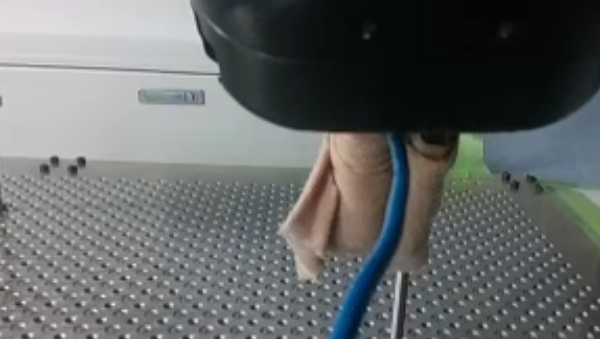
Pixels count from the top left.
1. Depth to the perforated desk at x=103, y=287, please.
47.8 cm.
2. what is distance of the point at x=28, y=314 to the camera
44.1 cm.
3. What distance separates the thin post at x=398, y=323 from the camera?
37.1 cm.
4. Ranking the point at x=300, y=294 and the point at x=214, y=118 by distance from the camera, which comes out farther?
The point at x=214, y=118.
